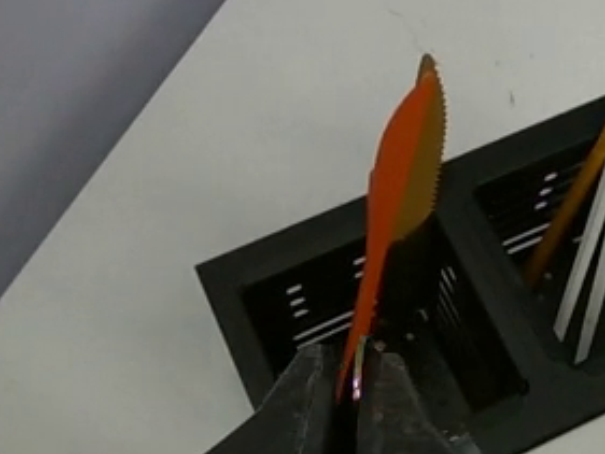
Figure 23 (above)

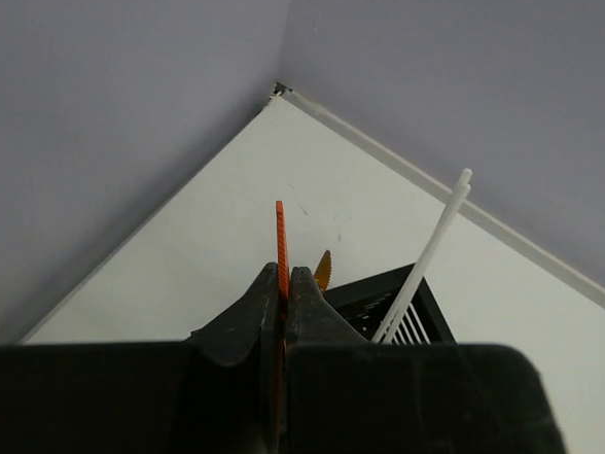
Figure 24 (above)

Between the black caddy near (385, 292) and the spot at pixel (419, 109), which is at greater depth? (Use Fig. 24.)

The spot at pixel (419, 109)

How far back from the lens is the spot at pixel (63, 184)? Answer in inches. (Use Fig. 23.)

About 19.5 inches

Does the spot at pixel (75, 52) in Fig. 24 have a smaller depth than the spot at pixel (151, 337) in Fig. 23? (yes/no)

Yes

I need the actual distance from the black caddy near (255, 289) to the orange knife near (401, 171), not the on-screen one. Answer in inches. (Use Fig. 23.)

About 2.6 inches

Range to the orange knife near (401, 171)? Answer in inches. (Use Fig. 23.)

About 11.1 inches

